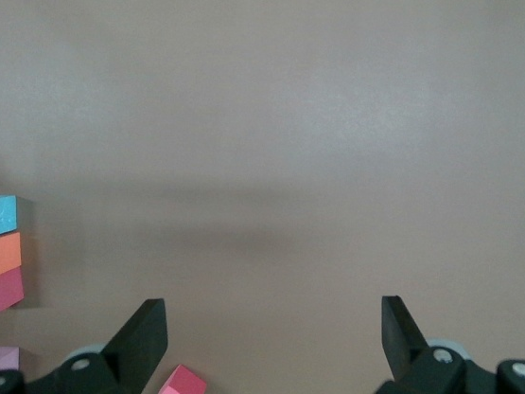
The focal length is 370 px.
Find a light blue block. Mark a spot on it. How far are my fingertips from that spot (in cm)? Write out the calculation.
Where the fingertips would meet: at (275, 301), depth ≈ 16.4 cm
Light blue block: at (6, 204), depth ≈ 61.1 cm
Forward = object depth − fingertip depth = 61.1 − 16.4 = 44.7 cm
Right of the fingertips ≈ -48.3 cm
Down from the fingertips ≈ 0.1 cm
Straight-line distance = √(forward² + right² + down²) = √(44.7² + (-48.3)² + 0.1²) = 65.8 cm
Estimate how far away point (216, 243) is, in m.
0.628
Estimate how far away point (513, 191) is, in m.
0.617
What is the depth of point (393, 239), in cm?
62.4
